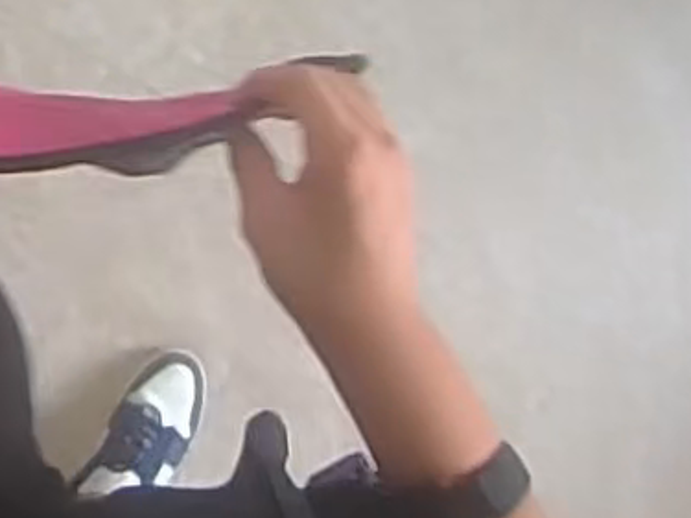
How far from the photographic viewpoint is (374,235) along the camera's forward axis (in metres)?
0.526

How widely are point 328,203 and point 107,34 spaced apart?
1.126 meters

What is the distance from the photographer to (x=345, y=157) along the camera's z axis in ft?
1.710

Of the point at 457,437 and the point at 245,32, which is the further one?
the point at 245,32

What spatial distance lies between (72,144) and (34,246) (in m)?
1.053

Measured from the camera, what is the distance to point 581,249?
181.1cm

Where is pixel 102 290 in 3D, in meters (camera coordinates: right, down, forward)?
(-0.320, 0.041, 1.561)

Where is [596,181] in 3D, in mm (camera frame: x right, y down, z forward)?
(375, -117, 1805)

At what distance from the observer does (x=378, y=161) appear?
528 mm

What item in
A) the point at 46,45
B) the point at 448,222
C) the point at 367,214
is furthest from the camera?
the point at 448,222

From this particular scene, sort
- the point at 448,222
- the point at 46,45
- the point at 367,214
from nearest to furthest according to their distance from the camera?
the point at 367,214 → the point at 46,45 → the point at 448,222

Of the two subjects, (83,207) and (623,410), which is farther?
(623,410)

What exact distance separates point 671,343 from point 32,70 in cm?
103.5

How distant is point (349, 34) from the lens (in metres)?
1.625

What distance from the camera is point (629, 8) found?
178.4 centimetres

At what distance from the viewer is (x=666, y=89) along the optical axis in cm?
180.8

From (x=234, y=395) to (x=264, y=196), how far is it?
1041 mm

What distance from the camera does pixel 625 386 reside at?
183.3 centimetres

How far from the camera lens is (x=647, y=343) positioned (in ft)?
6.054

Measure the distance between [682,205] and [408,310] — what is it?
1.385 meters

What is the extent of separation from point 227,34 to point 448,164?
38.1cm

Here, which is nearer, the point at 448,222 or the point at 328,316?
the point at 328,316

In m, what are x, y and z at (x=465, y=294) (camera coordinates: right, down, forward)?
(0.157, 0.045, 1.579)
